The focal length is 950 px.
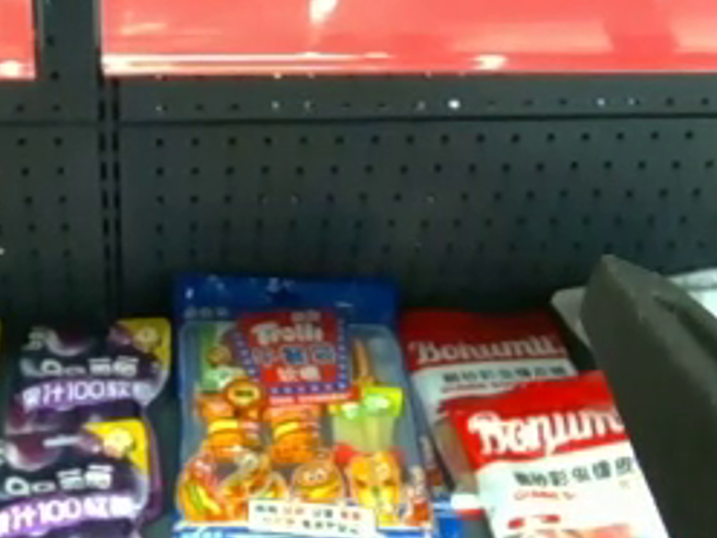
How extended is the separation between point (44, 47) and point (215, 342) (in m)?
0.410

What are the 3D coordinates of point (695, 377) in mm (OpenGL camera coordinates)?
(37, -13, -115)

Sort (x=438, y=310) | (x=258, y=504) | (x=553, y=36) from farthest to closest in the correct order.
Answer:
(x=438, y=310)
(x=258, y=504)
(x=553, y=36)

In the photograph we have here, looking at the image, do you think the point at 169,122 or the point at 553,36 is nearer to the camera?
the point at 553,36

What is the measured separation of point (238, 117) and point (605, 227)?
0.997 ft

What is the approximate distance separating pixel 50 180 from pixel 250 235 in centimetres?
15.3

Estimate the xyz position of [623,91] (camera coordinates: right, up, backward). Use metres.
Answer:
(0.171, 0.117, -0.687)

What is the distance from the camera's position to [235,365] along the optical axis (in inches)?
24.89

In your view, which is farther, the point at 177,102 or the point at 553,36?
the point at 177,102

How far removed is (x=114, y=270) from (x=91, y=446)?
154 millimetres

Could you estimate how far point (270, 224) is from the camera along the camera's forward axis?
0.693 m

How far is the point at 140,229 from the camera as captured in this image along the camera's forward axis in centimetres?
66.8

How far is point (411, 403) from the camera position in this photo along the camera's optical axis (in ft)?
2.151

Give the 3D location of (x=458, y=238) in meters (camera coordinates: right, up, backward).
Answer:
(0.071, 0.021, -0.741)

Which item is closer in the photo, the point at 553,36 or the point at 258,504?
the point at 553,36

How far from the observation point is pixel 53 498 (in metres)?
0.552

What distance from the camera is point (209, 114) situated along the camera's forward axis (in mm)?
623

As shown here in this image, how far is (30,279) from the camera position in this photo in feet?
2.214

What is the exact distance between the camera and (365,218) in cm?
70.9

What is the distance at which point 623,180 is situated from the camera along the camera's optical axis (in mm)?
741

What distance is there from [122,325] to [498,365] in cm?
27.3

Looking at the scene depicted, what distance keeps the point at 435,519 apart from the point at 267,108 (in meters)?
0.284

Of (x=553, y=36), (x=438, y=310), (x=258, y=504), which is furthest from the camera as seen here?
(x=438, y=310)
